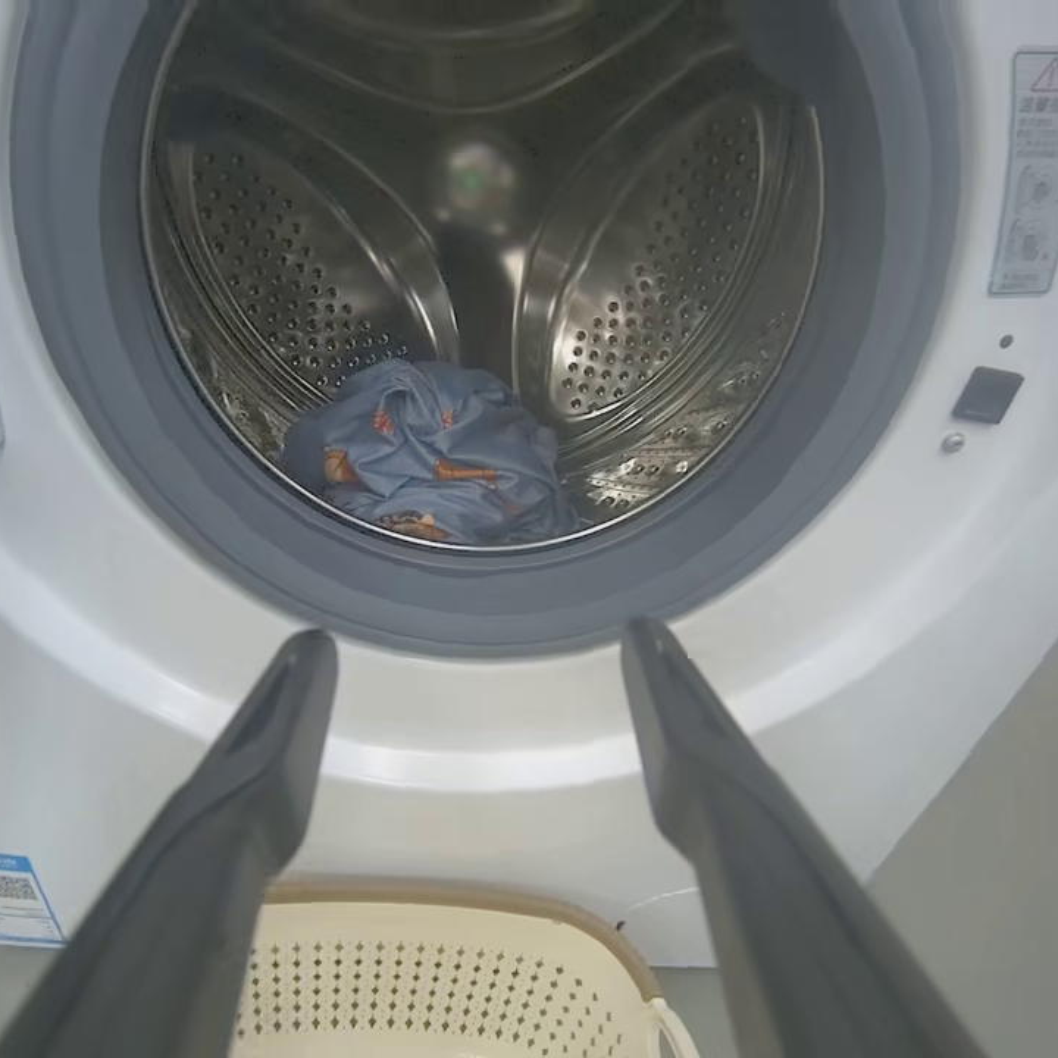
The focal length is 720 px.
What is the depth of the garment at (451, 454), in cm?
45.2
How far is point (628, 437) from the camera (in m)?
0.636
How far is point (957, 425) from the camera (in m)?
0.297
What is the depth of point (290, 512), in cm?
36.8
